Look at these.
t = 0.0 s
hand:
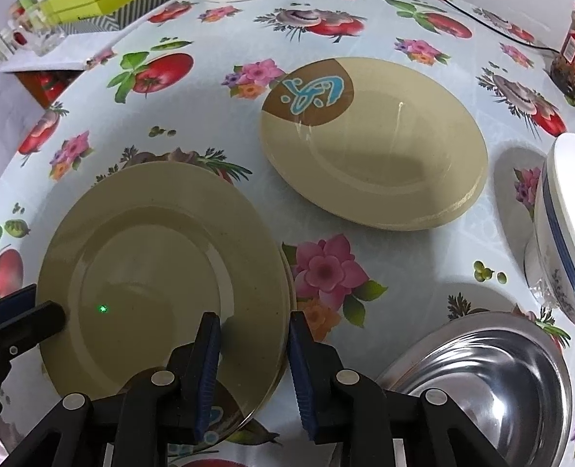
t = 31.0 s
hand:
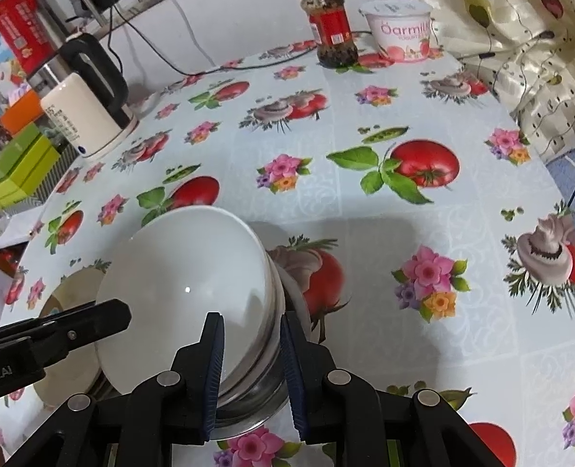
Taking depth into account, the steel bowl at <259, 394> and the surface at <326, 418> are 9.0 centimeters apart.
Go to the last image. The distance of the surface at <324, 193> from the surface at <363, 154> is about 6.1 centimeters.
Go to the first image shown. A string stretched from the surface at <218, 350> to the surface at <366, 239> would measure 9.7 centimeters.
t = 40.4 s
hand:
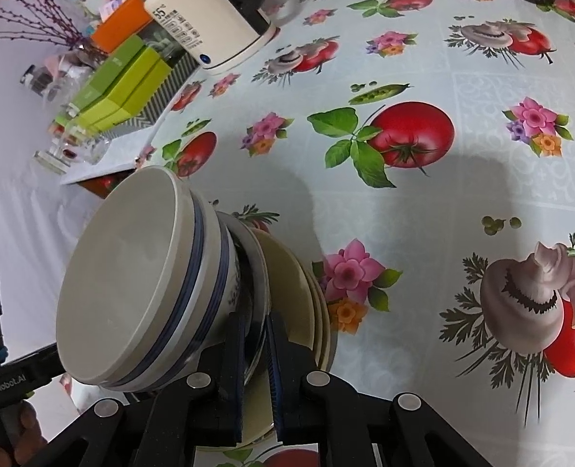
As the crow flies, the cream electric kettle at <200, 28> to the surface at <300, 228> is 35.1 centimeters.
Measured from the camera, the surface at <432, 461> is 4.4 centimeters away.
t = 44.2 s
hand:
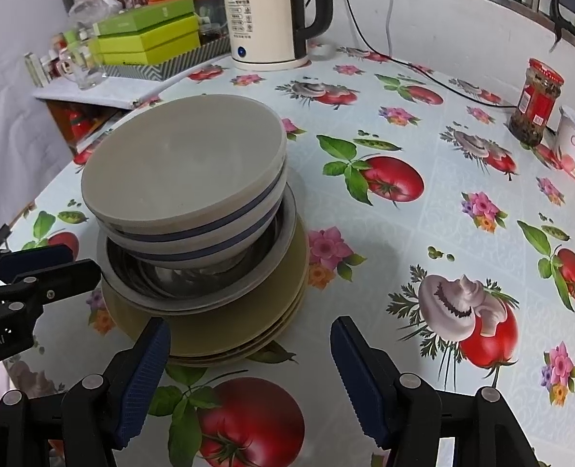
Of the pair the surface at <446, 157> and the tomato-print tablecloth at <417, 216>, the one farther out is the surface at <446, 157>.
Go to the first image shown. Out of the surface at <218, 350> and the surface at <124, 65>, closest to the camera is the surface at <218, 350>.
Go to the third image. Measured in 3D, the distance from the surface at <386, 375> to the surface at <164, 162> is 36.7 centimeters.
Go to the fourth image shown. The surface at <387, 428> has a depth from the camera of 6.3 centimeters.
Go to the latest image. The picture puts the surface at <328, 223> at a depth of 24.9 centimeters.
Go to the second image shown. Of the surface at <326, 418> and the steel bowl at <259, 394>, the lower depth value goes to the surface at <326, 418>.
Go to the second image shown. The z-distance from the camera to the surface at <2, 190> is 46.3 centimeters.
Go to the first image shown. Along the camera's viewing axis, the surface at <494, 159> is 17.7 centimeters out.
